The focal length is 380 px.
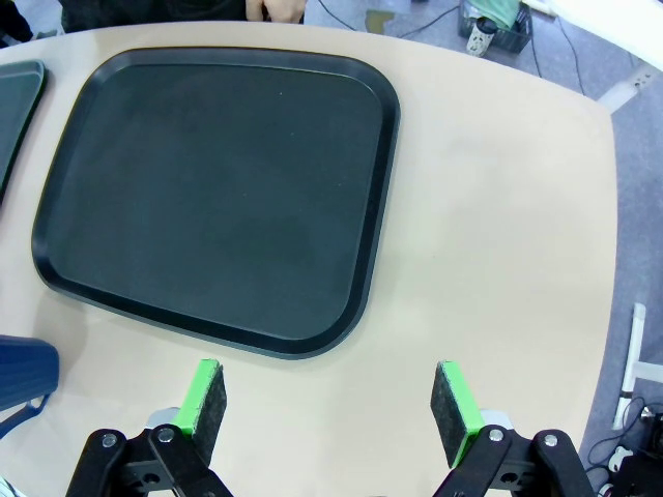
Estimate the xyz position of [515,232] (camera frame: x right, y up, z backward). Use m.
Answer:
(0.160, 0.022, -0.303)

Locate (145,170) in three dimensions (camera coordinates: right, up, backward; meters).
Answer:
(-0.176, 0.082, -0.318)

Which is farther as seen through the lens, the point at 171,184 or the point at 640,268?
the point at 640,268

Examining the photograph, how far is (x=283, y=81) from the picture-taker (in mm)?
324

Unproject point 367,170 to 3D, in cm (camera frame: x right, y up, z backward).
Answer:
(2.9, 7.3, -30.9)

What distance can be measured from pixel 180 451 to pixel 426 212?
0.269m

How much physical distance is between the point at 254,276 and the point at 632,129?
1680 mm

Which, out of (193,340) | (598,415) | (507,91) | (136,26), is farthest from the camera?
(598,415)

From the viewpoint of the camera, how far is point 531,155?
0.312 meters

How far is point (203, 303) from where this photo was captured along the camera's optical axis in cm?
30.0

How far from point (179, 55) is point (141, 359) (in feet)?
0.995

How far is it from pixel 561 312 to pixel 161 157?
1.295 ft

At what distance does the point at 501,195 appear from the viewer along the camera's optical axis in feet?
1.010

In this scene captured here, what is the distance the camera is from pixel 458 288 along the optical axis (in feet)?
0.980

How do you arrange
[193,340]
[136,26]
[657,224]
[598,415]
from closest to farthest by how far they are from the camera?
[193,340] < [136,26] < [598,415] < [657,224]

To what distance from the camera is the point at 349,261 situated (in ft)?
0.983

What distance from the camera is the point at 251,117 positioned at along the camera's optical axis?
320 millimetres

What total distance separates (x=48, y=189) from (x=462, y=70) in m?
0.444

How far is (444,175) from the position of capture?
311 mm

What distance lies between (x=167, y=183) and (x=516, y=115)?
1.105ft

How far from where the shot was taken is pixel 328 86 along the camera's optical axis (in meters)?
0.322

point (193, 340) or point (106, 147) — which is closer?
point (193, 340)

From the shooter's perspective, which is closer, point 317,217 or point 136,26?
point 317,217
